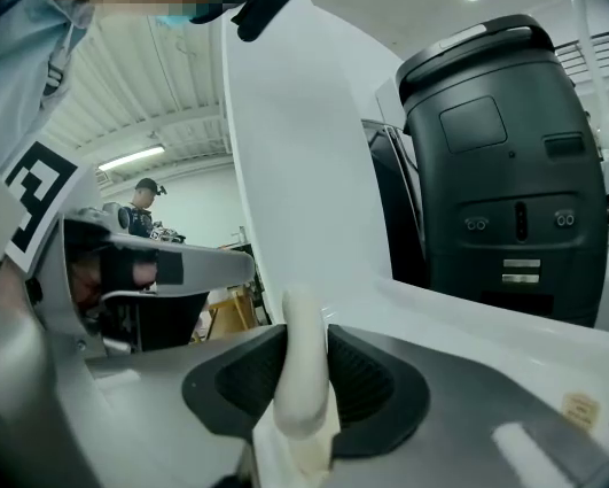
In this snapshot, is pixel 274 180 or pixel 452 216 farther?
pixel 452 216

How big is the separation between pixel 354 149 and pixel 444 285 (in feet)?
1.599

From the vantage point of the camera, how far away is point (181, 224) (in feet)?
10.254

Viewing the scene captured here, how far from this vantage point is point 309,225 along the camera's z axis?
0.256 metres

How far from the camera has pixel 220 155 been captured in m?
3.233

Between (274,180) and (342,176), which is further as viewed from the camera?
(342,176)

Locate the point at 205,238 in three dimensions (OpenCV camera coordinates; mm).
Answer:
(-2003, -112, 3289)

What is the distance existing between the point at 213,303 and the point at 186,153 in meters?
3.618

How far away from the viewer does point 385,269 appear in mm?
314

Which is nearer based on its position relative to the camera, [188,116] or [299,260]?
[299,260]

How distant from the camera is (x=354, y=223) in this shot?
283 millimetres

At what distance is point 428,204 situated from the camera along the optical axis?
446mm

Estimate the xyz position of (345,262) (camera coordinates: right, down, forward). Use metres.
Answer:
(0.068, 0.031, 0.281)

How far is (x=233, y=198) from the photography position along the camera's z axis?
343.3 cm

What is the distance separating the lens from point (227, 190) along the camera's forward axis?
133.41 inches

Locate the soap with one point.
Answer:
(298,363)

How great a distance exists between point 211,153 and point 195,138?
0.667 meters

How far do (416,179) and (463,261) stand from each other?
55.9 cm
